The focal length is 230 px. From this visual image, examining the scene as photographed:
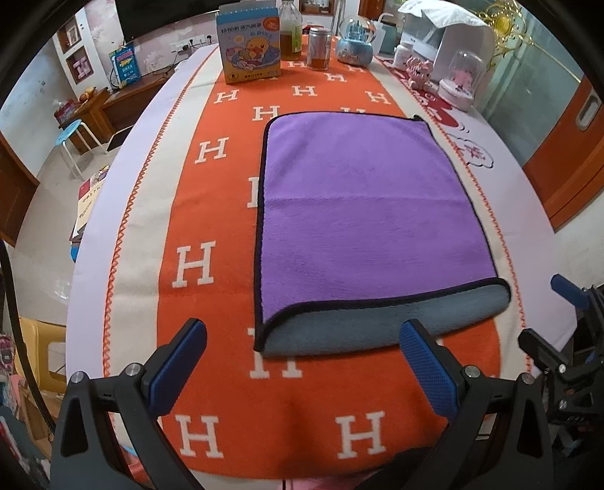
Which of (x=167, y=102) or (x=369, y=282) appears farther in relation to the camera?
(x=167, y=102)

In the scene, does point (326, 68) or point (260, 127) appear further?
point (326, 68)

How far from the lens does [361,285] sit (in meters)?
0.211

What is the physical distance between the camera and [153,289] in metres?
0.207

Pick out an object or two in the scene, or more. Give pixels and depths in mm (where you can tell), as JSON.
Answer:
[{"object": "snow globe", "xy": [355, 41]}, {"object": "jar", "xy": [319, 47]}, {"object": "pink toy", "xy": [419, 74], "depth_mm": 383}, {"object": "blue stool", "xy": [74, 130]}, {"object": "orange H-patterned cloth", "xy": [211, 188], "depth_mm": 260}, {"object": "bottle", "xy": [290, 29]}]

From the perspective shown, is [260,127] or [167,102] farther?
[167,102]

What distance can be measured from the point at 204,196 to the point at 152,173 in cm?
11.4

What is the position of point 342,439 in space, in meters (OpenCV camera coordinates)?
(0.038, 0.164, 0.157)

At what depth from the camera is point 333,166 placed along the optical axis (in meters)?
0.272

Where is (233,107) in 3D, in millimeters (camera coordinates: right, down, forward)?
(-119, -263, 338)

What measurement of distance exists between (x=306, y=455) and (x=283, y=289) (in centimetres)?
16.0

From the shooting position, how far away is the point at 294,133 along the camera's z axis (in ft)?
0.964

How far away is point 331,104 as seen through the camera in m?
0.346

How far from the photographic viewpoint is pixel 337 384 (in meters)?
0.179

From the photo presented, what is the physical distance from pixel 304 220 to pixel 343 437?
0.714 ft

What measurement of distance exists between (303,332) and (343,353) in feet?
0.146

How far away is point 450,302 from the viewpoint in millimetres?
197

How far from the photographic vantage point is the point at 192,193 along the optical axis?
0.257 metres
